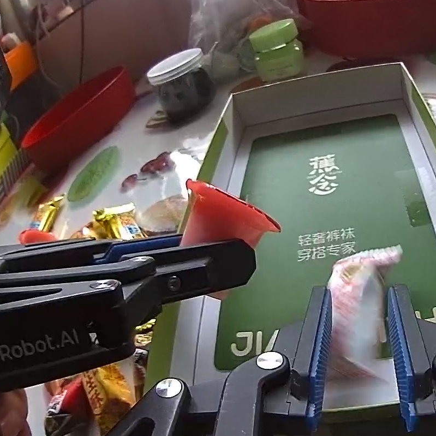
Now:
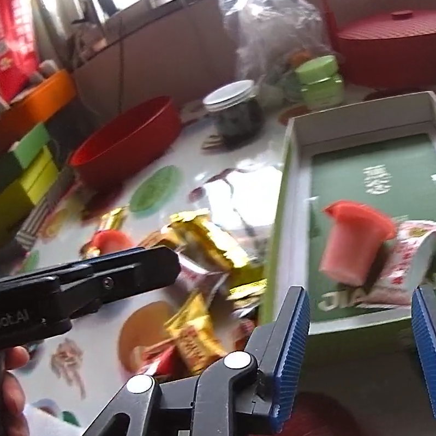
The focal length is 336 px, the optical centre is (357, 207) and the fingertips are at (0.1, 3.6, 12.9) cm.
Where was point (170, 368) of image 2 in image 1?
[78, 404]
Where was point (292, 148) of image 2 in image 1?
[227, 129]
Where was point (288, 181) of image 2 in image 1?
[215, 171]
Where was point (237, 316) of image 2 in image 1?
[135, 357]
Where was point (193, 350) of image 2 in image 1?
[93, 390]
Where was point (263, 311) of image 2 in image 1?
[151, 357]
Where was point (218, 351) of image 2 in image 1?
[119, 393]
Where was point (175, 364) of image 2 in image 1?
[83, 403]
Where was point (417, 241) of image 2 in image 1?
[355, 278]
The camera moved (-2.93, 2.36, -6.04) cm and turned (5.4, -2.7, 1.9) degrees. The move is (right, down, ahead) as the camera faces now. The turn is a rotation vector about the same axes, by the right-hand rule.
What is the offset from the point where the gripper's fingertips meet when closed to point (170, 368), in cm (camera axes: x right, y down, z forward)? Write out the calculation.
In image 1: (78, 404)
Lens distortion: too large to triangulate
Depth by eye ~ 17.3 cm
Right of the camera ~ -12.0 cm
Down from the camera ~ 10.3 cm
Offset = (right, down, depth) - fingertips = (-12.0, 10.3, 17.3) - (0.1, 3.6, 12.9) = (-12.1, 6.7, 4.4) cm
Is that point where the fingertips would close? no
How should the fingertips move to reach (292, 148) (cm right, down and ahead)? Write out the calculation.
In image 1: (227, 129)
Lens distortion: too large to triangulate
Depth by eye ~ 31.3 cm
Right of the camera ~ -6.2 cm
Down from the camera ~ -5.7 cm
Offset = (right, down, depth) - fingertips = (-6.2, -5.7, 31.3) - (0.1, 3.6, 12.9) = (-6.3, -9.3, 18.4) cm
Is that point where the fingertips would close? no
